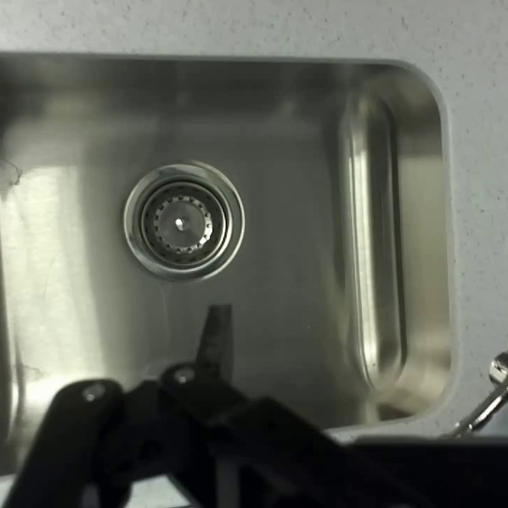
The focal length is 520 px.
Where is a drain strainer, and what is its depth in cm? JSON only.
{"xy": [185, 209], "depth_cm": 51.6}
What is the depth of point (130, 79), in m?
0.402
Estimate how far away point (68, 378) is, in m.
0.479
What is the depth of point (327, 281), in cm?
52.7
